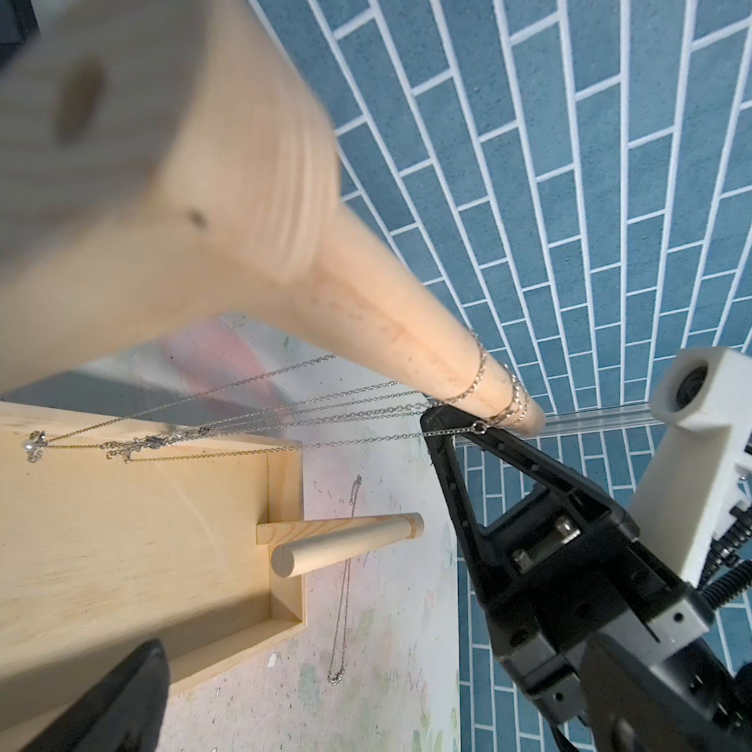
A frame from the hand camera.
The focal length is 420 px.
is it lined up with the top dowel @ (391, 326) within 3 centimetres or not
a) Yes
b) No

b) No

